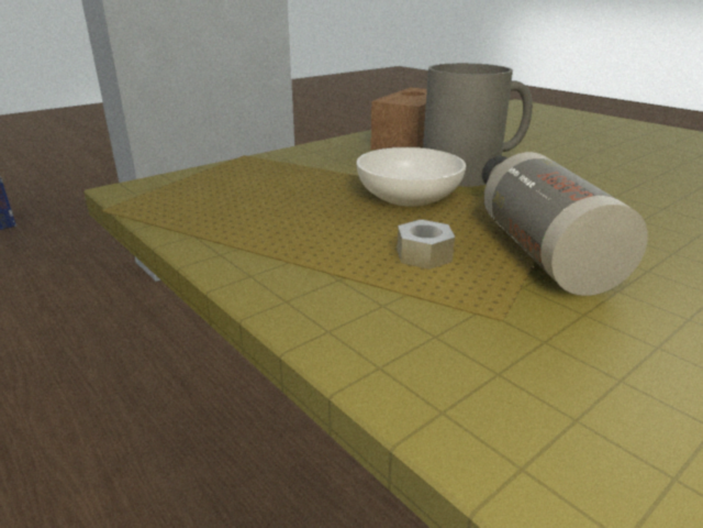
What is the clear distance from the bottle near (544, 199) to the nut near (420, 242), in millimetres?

41 mm

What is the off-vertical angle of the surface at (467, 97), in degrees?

0 deg

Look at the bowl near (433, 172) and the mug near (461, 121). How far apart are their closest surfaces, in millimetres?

6 mm

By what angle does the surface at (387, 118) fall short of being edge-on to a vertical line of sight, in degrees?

0 deg

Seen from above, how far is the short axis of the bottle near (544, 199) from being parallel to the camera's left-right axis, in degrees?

9 deg

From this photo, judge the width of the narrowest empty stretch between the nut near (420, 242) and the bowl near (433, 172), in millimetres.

55 mm

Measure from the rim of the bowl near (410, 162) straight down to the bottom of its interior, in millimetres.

26 mm

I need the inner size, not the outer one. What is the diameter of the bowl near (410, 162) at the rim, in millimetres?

97 mm

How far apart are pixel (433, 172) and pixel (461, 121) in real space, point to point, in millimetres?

56 mm

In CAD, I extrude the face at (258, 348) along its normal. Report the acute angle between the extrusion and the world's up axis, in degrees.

89 deg

